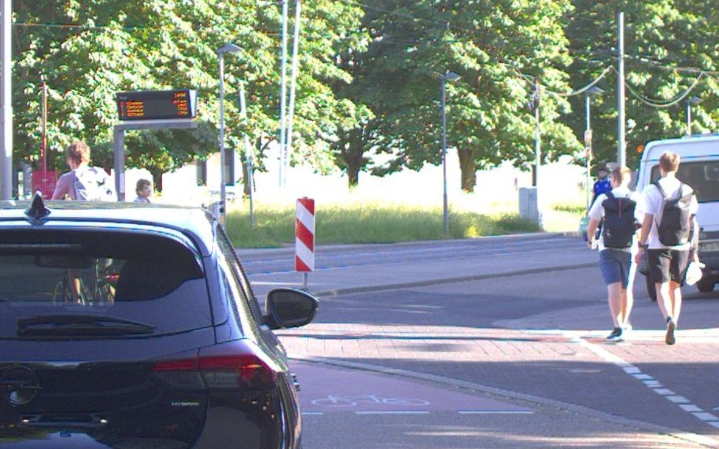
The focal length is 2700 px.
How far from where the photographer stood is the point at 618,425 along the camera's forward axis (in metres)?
17.3

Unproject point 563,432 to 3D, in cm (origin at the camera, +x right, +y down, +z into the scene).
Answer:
(125, 127, 1665)

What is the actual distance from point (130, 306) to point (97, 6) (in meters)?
58.9

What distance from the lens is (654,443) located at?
16.0 metres

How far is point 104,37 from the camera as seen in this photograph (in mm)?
67589

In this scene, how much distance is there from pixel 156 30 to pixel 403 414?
57554 mm

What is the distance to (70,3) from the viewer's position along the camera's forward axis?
67586mm

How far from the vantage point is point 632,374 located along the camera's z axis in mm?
21603

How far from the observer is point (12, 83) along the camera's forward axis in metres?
67.7

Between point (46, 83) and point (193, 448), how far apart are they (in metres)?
59.7

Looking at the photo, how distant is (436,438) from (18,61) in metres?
52.0

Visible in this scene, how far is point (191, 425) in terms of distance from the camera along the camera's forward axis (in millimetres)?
7902

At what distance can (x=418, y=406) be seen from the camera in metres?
18.4

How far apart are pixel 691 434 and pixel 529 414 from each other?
1602 millimetres

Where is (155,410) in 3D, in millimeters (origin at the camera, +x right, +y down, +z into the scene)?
(-594, 538, 7819)

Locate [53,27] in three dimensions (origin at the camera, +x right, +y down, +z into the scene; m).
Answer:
(-7.67, -4.90, 67.23)

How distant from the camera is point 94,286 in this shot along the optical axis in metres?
8.13
